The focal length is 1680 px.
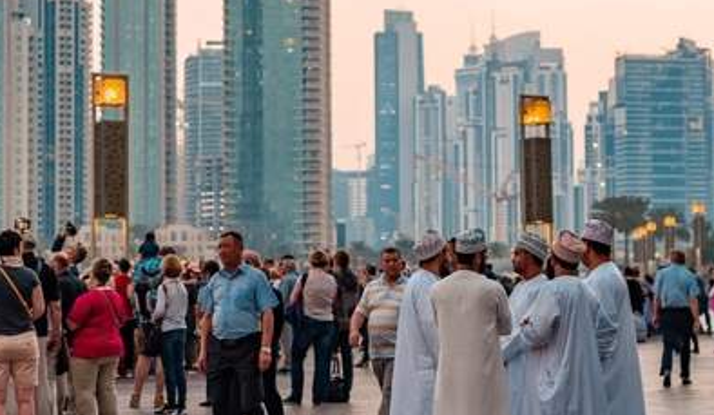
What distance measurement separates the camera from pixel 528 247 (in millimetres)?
10752

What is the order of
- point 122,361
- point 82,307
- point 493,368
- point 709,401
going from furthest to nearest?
point 122,361 > point 709,401 > point 82,307 > point 493,368

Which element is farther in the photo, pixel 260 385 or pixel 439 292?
pixel 260 385

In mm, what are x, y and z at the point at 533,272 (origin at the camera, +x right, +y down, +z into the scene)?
(1123, 415, 10736)

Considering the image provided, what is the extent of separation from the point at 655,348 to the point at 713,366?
305 inches

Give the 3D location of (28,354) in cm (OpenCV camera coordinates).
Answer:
(-263, 118, 1343)

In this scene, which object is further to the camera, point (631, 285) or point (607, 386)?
point (631, 285)

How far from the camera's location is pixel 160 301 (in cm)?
1848

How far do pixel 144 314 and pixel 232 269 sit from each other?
815 centimetres

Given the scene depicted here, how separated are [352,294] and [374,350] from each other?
796 cm

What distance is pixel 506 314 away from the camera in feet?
34.2

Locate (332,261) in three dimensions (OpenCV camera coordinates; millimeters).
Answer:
(-332, 737, 22837)

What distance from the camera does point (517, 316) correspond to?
1074 centimetres

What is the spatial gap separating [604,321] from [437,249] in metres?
1.39

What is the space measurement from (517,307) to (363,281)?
20545mm

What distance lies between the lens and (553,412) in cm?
1047

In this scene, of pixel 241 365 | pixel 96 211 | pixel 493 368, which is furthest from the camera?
pixel 96 211

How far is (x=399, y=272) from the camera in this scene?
1520cm

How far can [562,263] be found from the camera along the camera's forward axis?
10772 millimetres

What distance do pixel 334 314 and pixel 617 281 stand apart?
386 inches

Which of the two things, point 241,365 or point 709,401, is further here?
point 709,401

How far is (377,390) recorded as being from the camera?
75.9 ft

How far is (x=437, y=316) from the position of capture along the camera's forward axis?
10.6 m
